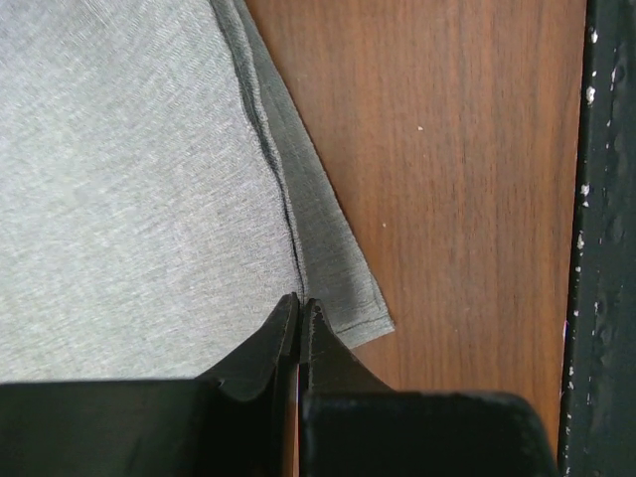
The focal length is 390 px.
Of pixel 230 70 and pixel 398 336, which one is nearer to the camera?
pixel 230 70

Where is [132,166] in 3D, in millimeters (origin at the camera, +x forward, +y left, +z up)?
(201, 100, 39)

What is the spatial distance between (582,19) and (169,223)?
0.708ft

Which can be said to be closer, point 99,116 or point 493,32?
point 493,32

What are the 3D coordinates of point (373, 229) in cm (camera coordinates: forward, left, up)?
(19.7, -2.5, 0.6)

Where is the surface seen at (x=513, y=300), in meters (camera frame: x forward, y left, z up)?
(0.195, -0.096, -0.030)

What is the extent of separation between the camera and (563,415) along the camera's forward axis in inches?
8.02

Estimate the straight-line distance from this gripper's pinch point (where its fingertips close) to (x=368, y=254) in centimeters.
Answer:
6.3

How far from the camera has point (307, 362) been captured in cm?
8.6

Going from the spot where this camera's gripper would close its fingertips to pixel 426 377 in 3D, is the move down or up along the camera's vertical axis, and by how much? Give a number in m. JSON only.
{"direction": "down", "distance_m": 0.049}

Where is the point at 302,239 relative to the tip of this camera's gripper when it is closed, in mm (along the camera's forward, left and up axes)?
(49, 3, 25)

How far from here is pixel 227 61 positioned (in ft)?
0.58

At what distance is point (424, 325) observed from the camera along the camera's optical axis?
0.20 metres

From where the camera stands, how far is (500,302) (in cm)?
19.6

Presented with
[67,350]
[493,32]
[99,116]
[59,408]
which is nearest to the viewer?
[59,408]

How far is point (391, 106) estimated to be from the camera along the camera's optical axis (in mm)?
184

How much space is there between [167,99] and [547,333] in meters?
0.22

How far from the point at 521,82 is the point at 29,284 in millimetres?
281

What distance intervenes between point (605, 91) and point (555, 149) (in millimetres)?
30

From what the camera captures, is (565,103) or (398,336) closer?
(565,103)

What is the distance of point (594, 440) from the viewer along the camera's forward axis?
202mm

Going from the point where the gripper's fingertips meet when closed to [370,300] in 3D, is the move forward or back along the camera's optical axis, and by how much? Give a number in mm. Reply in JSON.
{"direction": "forward", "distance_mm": 55}

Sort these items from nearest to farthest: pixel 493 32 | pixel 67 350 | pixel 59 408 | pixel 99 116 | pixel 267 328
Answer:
pixel 59 408
pixel 267 328
pixel 493 32
pixel 99 116
pixel 67 350

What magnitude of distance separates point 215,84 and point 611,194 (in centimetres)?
19.1

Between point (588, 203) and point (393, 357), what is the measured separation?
0.401 ft

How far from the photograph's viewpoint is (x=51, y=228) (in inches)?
8.34

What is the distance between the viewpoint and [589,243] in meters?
0.18
